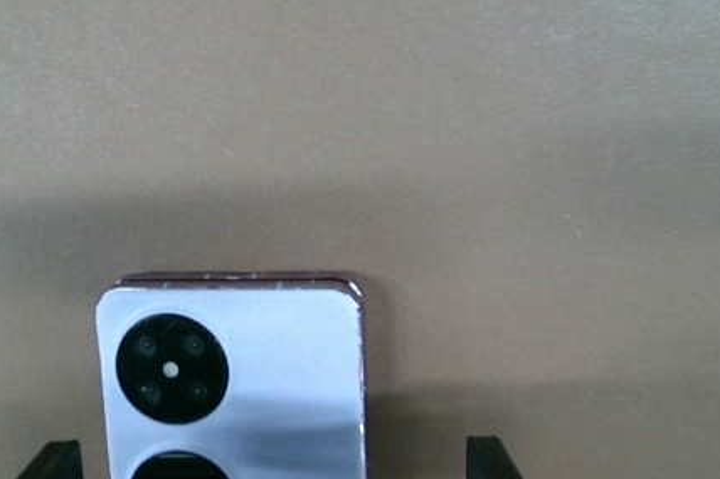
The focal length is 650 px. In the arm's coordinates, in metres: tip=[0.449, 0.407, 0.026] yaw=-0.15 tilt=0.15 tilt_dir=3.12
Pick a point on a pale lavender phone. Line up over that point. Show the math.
Pale lavender phone: pixel (234, 432)
Going straight down, the gripper lands at: (278, 444)
Offset right in the image ≈ -0.012 m
Offset up in the image ≈ 0.003 m
Image right, in the arm's axes = (cos(yaw), sin(yaw)) = (cos(-0.15), sin(-0.15)) = (0.989, -0.149)
Image up, in the arm's axes = (-sin(yaw), cos(yaw)) = (0.149, 0.989)
Move = offset right × image right + offset up × image up = -0.012 × (0.989, -0.149) + 0.003 × (0.149, 0.989) = (-0.011, 0.005) m
Goal = tip + move = (0.449, 0.407) + (-0.011, 0.005) = (0.438, 0.412) m
Length of the move = √((-0.011)² + 0.005²) = 0.012 m
Already lined up (within 0.02 m)? 0.012 < 0.02, so yes
